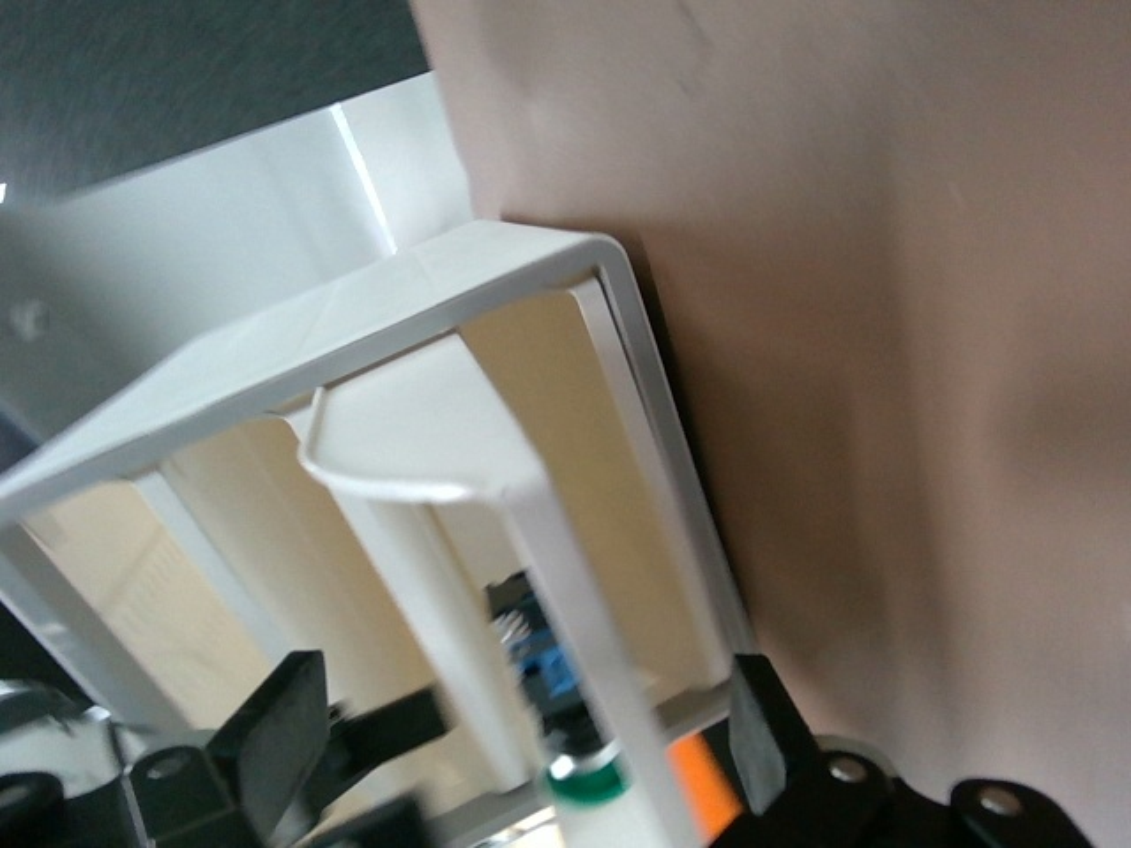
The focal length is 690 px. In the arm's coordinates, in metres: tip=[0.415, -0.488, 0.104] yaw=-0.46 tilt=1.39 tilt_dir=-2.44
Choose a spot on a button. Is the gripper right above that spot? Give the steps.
Button: at (584, 771)
Spot straight below the gripper: (911, 502)
Gap right in the image ≈ 0.030 m (measured parallel to the ground, though from here the point appears left of the landing spot)
Gap up in the image ≈ -0.092 m
Image right, in the arm's axes = (cos(yaw), sin(yaw)) = (cos(-0.46), sin(-0.46)) = (0.896, -0.444)
Image up, in the arm's axes = (-sin(yaw), cos(yaw)) = (0.444, 0.896)
Move = gap right × image right + gap up × image up = 0.030 × (0.896, -0.444) + (-0.092) × (0.444, 0.896) = (-0.014, -0.096) m
New position = tip + move = (0.415, -0.488) + (-0.014, -0.096) = (0.401, -0.584) m
Length of the move = √((-0.014)² + (-0.096)²) = 0.097 m
Lined up (within 0.02 m)? 0.097 ≥ 0.02, so no
